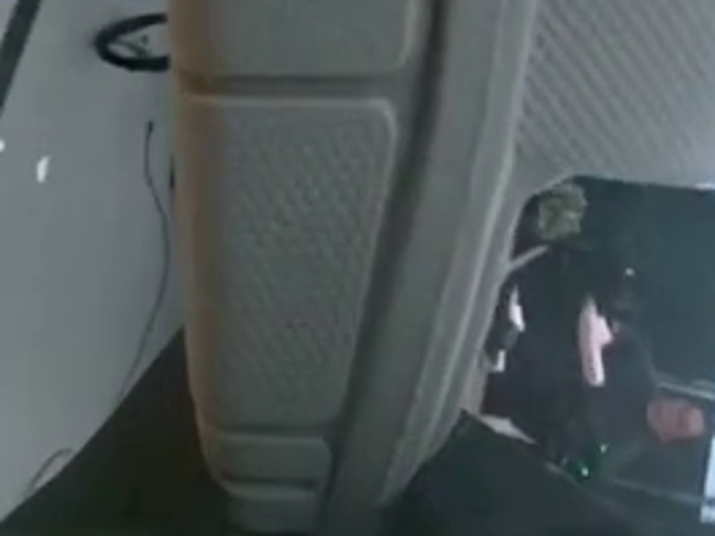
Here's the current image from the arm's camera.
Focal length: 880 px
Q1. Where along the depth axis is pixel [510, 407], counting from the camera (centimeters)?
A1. 276.4 centimeters

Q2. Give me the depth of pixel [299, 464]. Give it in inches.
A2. 2.6 inches

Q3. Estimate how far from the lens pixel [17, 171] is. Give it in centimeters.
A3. 176.5 centimeters

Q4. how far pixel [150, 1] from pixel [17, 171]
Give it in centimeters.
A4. 61.5 centimeters

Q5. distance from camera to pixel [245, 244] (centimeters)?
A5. 5.6 centimeters

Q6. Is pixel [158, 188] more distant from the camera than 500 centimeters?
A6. no

